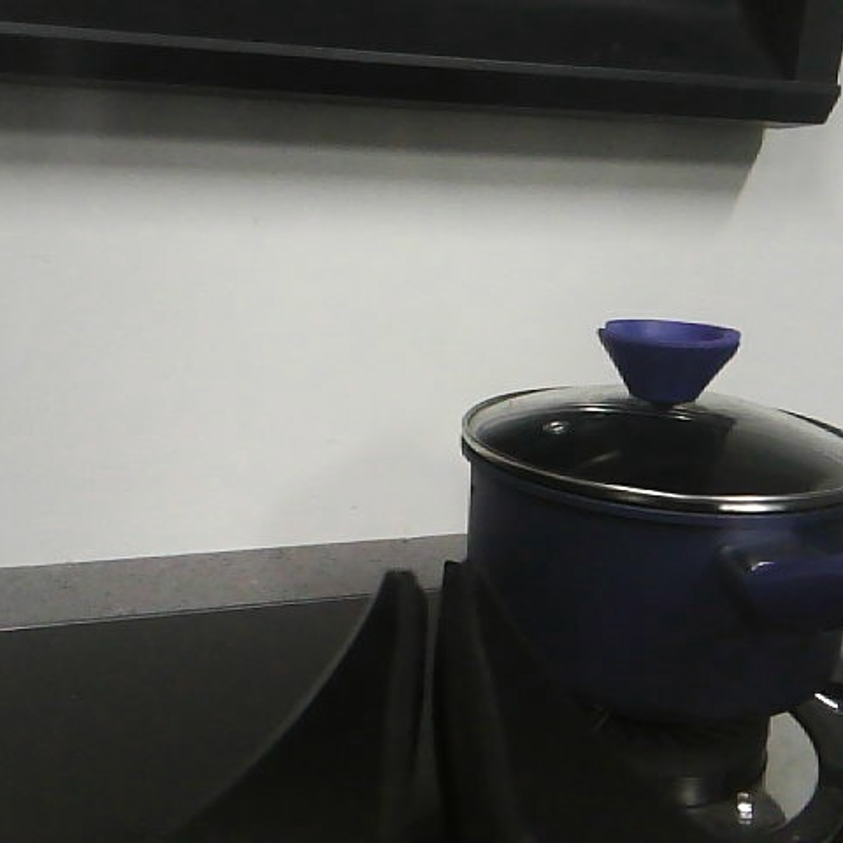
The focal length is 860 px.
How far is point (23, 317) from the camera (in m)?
0.540
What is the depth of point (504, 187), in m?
0.597
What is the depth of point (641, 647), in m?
0.310
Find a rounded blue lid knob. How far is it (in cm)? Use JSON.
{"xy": [666, 360], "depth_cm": 33.7}
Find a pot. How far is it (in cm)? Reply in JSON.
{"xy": [666, 527], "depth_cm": 29.5}
